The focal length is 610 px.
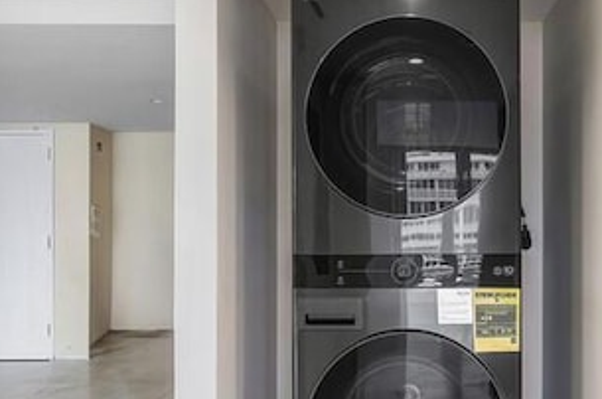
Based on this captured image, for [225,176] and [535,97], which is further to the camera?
[535,97]

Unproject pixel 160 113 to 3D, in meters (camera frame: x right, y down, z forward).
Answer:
(-1.27, -0.79, 6.17)

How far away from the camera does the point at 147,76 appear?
4559 millimetres

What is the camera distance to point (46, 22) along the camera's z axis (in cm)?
344

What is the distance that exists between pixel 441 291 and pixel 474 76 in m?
0.69

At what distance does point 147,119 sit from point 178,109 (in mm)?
4633

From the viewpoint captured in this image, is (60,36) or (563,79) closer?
(563,79)

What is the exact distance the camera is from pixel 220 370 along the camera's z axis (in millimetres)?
2010

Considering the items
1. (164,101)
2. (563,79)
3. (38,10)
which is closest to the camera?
(563,79)

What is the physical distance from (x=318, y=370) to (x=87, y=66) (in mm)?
3116

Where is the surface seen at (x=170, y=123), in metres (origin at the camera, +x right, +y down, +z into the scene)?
(-1.31, -0.77, 6.81)

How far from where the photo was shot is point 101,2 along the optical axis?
3377 millimetres

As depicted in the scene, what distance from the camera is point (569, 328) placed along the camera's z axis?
231cm

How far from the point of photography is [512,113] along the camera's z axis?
187cm

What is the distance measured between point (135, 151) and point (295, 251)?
19.4 feet

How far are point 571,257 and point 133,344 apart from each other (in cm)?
561

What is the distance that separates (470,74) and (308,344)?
3.29 ft

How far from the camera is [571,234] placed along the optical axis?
231cm

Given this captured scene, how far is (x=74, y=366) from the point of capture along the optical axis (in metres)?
6.03

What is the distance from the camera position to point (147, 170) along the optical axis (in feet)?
24.5

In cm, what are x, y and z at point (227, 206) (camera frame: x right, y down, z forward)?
(-23, 3, 213)

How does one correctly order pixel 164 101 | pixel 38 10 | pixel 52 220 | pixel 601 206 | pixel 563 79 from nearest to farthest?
pixel 601 206, pixel 563 79, pixel 38 10, pixel 164 101, pixel 52 220

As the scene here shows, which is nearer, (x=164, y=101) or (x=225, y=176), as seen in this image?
(x=225, y=176)
